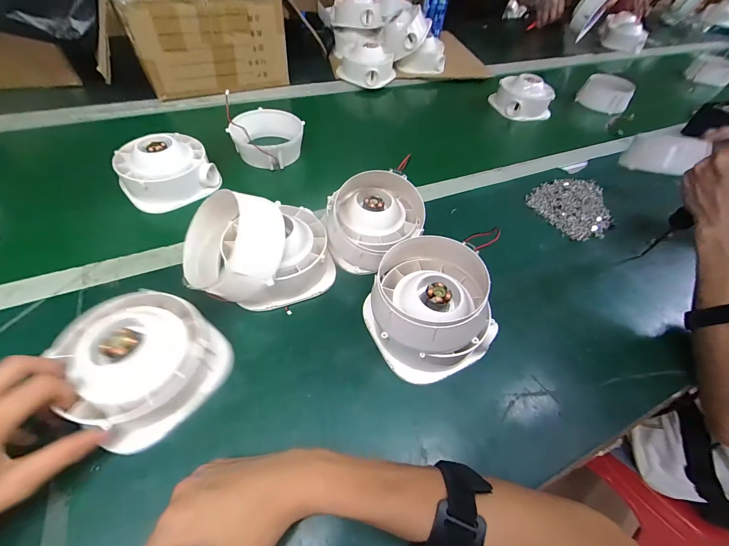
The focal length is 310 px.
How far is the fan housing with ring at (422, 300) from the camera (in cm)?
36.1
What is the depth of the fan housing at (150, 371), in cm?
30.8
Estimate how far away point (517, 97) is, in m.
0.75
